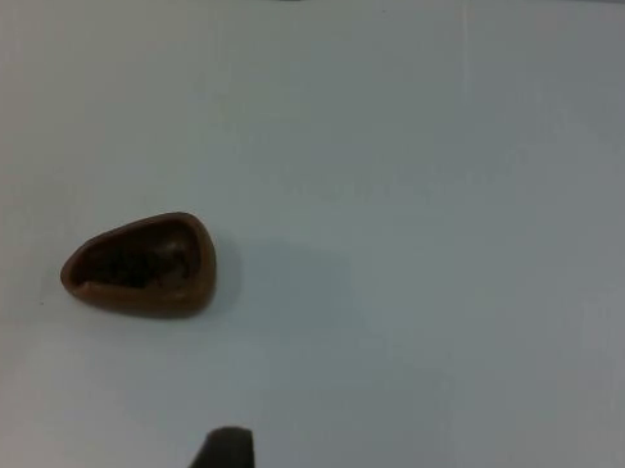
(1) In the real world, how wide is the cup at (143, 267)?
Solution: 9.3 cm or so.
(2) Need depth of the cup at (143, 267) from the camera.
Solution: Estimated at 50.2 cm.
